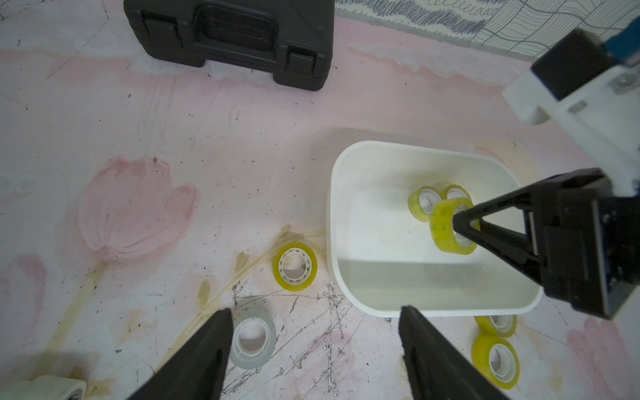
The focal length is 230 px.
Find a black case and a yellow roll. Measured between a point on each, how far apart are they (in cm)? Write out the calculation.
Black case: at (274, 36), depth: about 27.8 cm
Yellow roll: at (292, 284), depth: about 23.6 cm
Offset in the image plane: about 27.2 cm
Depth offset = 27.8 - 23.6 = 4.2 cm
Distance = sqrt(offset in the image plane^2 + depth offset^2) = sqrt(27.2^2 + 4.2^2) = 27.5 cm
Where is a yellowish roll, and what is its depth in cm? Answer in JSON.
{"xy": [498, 364], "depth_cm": 27.0}
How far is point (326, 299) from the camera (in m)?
0.253
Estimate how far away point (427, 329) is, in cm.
7.9
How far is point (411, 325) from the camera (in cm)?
8.7
